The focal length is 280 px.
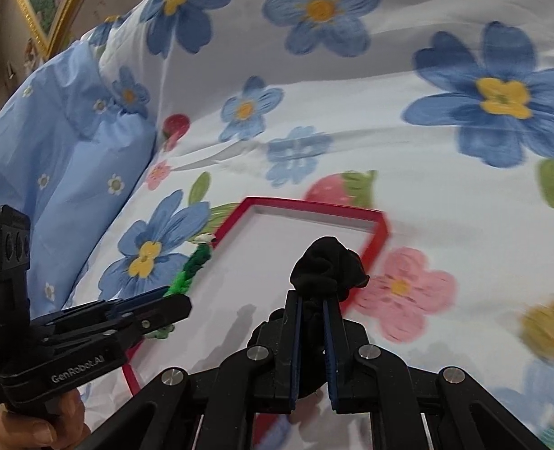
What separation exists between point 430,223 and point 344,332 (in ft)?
0.60

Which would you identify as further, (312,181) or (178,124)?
(178,124)

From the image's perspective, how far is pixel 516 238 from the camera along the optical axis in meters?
0.16

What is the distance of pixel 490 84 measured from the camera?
0.838 feet

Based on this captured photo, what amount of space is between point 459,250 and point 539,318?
0.297ft

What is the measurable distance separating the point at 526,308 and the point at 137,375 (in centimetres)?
40.7

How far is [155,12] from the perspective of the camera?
0.42 metres

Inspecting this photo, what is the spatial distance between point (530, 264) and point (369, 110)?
29.2cm

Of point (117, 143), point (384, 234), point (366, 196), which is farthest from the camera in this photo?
point (117, 143)

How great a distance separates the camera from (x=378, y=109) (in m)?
0.35

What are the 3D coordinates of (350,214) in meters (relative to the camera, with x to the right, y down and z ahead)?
(0.071, -0.011, 0.264)

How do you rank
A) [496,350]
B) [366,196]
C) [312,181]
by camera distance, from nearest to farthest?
[496,350] < [366,196] < [312,181]

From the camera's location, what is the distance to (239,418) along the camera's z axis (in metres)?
0.05

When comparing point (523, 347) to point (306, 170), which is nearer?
point (523, 347)

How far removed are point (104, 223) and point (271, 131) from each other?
46.8 centimetres

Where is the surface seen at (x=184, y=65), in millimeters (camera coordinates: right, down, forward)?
(-203, -331, 491)

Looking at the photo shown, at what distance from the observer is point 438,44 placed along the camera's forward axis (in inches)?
11.20

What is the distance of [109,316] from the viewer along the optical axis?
18.1 centimetres

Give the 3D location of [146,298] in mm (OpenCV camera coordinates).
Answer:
(-98, 53, 187)

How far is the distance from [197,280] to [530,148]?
431 mm

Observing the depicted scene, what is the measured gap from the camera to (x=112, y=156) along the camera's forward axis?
23.76 inches

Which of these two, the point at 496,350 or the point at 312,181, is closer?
the point at 496,350

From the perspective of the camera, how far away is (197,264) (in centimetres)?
21.4
